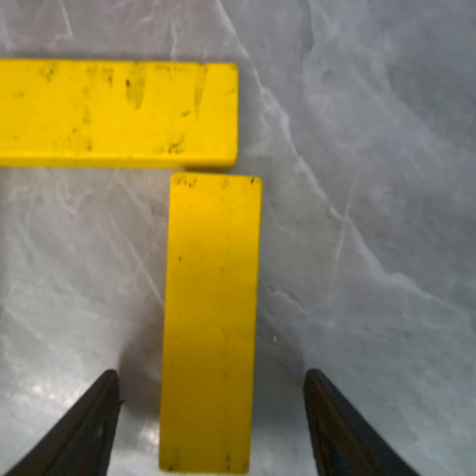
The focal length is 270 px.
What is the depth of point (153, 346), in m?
0.100
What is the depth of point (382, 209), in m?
0.102
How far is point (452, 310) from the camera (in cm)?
10.2
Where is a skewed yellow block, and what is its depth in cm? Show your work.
Location: (215, 204)
Endpoints: (165, 321), (255, 325)
Apparent span = √((255 − 165)² + (325 − 321)²) = 90 px
Actual span ≈ 2.9 cm
Distance = focal length × actual span / apparent span = 270 × 2.9 / 90 = 8.7 cm
